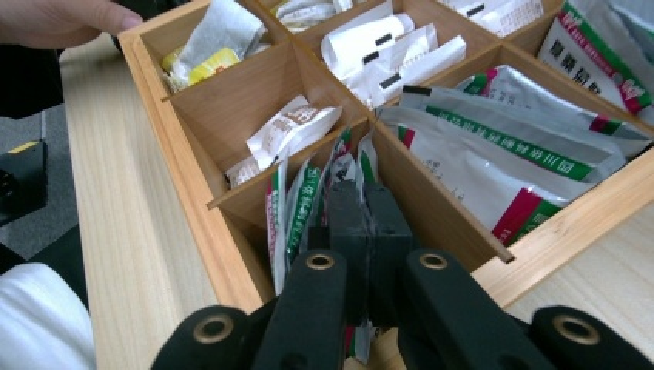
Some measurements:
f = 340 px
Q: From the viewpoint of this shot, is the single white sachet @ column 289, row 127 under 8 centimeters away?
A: no
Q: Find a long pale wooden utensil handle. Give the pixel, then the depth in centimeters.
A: No long pale wooden utensil handle in view, so I can't say.
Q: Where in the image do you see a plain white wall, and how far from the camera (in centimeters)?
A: The camera can't see the plain white wall from here.
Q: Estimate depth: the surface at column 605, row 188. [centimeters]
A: about 10.4 centimeters
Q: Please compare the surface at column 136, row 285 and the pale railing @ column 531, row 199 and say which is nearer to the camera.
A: I can't tell, because I don't see any pale railing.
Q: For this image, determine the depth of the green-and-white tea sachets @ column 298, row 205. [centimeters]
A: about 9.9 centimeters
